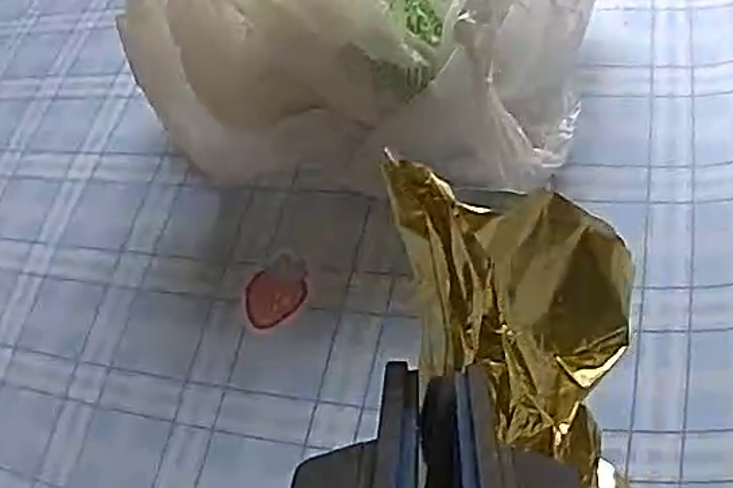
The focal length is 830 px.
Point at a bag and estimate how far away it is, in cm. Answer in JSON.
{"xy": [411, 20], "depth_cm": 28.0}
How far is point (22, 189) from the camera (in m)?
0.367
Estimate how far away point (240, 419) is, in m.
0.272
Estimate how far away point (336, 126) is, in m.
0.297
